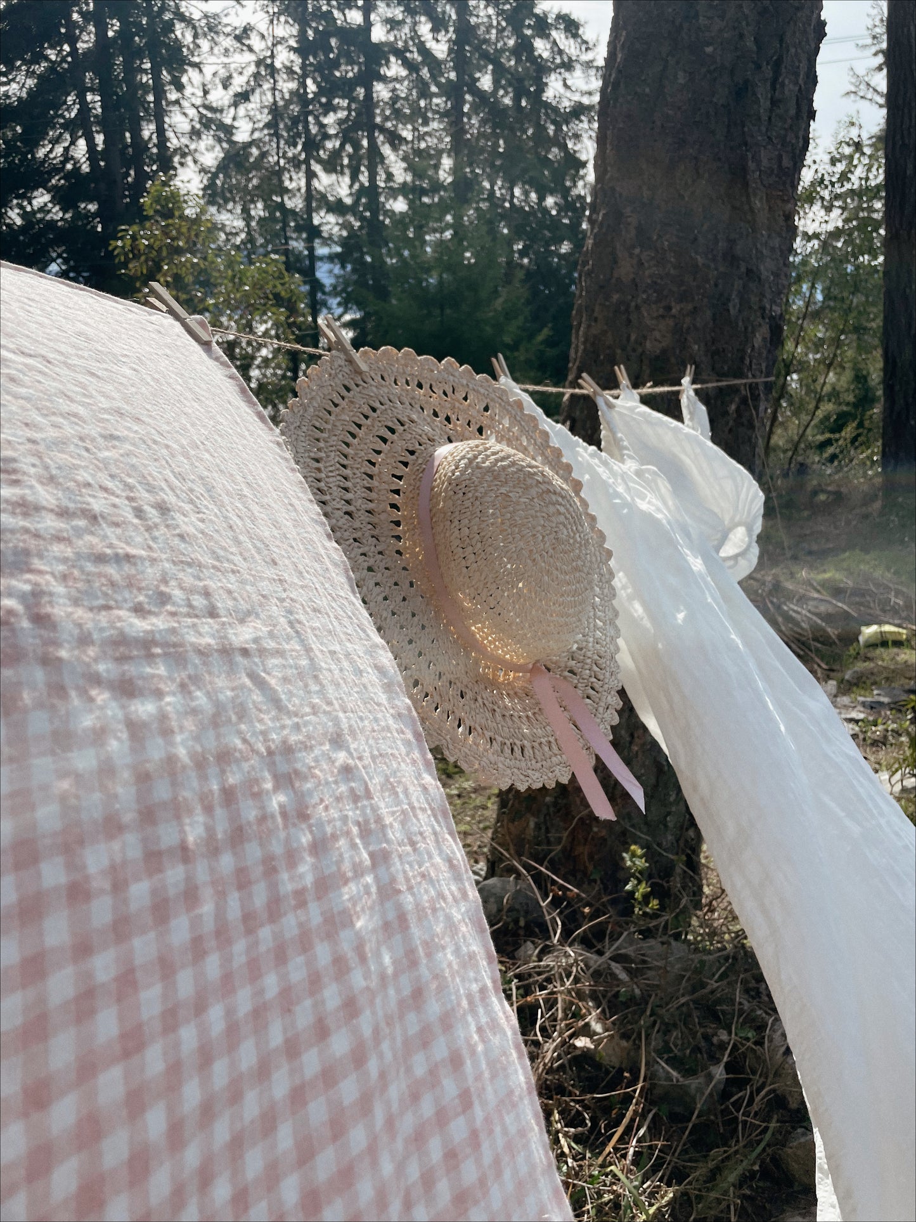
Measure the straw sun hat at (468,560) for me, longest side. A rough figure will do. about 17 in
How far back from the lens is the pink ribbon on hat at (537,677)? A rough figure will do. about 44 in
